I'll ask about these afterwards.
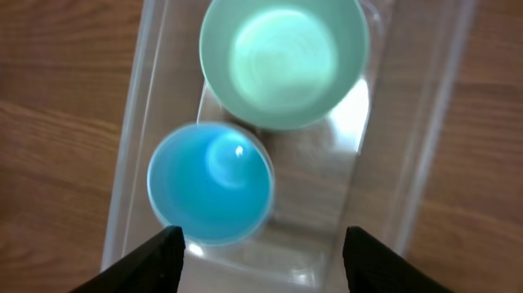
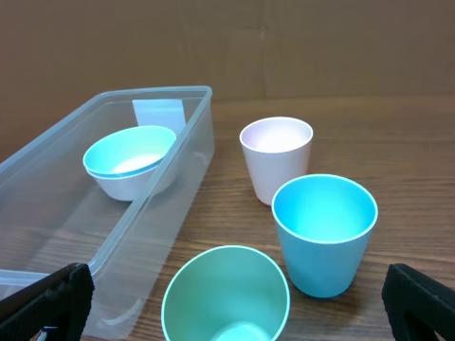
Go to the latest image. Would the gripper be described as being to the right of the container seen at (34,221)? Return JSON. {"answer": true}
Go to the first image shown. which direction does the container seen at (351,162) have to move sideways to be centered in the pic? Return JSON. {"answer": "left"}
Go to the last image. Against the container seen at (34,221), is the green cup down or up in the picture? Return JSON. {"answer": "down"}
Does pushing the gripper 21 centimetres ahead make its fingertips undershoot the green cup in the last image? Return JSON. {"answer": false}
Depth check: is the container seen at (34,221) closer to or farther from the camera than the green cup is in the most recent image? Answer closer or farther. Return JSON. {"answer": "farther"}
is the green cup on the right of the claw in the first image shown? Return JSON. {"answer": true}
